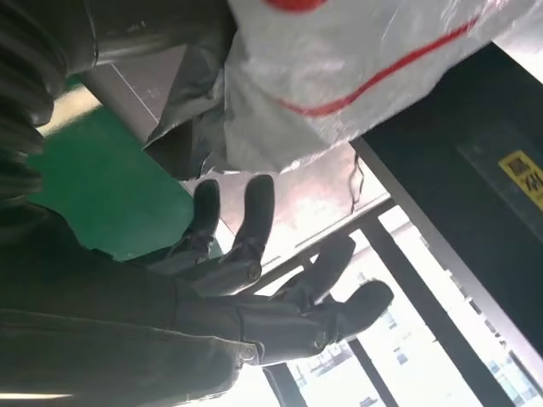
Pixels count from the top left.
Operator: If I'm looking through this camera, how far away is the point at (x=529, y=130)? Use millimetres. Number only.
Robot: 261
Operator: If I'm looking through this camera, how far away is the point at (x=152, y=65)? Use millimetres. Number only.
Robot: 199
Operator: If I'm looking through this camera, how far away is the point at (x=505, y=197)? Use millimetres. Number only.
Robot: 247
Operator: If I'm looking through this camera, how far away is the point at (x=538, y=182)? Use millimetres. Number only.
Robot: 245
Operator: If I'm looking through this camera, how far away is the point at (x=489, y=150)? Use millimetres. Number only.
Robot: 262
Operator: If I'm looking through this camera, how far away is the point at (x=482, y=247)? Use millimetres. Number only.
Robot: 239
